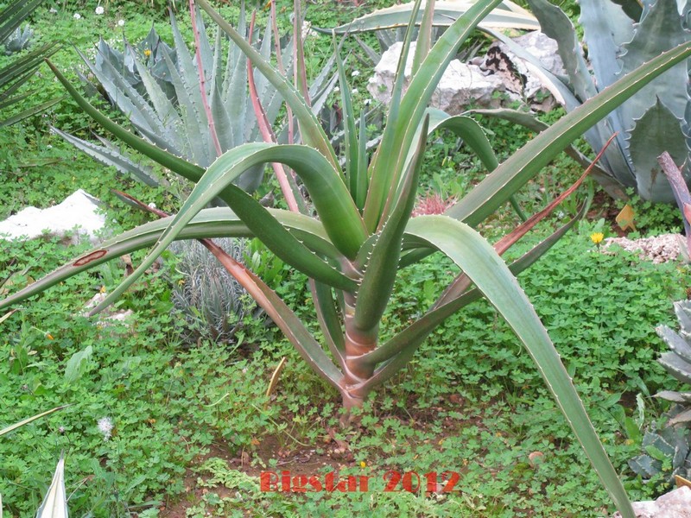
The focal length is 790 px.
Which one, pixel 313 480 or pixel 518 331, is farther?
pixel 313 480

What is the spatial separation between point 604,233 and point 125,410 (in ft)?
7.39

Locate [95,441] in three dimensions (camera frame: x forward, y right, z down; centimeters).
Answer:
(232, -74, 54)

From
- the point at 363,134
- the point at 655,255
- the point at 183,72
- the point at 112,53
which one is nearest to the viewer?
the point at 363,134

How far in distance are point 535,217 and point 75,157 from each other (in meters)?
3.21

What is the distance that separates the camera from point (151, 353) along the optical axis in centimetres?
294

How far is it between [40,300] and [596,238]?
2255 millimetres

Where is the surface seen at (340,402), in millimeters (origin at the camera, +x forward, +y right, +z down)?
(2705, -16, 493)

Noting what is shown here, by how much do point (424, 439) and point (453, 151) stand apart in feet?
8.10

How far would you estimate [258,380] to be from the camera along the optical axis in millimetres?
2801

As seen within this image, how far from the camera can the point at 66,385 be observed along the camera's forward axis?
8.27 feet

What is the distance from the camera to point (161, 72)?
4805mm

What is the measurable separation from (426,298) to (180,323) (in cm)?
93

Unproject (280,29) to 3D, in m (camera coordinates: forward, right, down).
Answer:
(6.39, -0.53, -1.86)

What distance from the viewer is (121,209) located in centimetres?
402

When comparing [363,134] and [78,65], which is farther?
[78,65]

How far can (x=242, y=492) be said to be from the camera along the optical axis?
230 cm

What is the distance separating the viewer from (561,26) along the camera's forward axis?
367cm

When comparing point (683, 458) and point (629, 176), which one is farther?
point (629, 176)

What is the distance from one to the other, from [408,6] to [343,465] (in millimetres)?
2885

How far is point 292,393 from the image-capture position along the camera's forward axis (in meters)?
2.74

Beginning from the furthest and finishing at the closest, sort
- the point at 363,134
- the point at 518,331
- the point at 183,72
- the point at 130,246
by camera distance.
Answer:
the point at 183,72 → the point at 363,134 → the point at 130,246 → the point at 518,331

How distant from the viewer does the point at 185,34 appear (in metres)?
6.27
